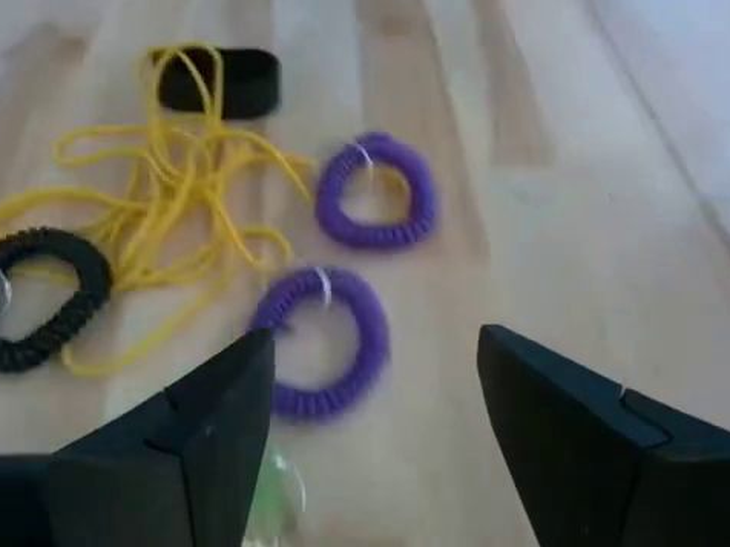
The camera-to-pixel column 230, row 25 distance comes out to 25.7 cm.
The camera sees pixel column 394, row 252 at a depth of 19.1 cm.
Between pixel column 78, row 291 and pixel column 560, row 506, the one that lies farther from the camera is pixel column 78, row 291.
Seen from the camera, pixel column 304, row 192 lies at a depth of 20.0 cm.
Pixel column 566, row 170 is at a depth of 22.3 cm.
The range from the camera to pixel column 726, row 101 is 25.9 cm.
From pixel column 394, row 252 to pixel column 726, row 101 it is 20.1 cm.
